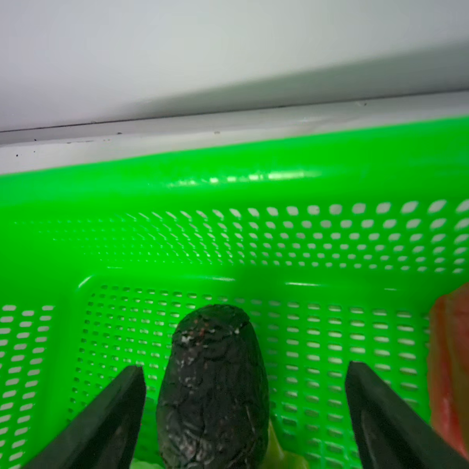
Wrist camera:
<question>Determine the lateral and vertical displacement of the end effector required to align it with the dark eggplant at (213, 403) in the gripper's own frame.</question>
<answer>1.1 cm to the left, 2.3 cm down</answer>
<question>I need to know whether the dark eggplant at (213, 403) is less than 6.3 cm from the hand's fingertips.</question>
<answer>yep</answer>
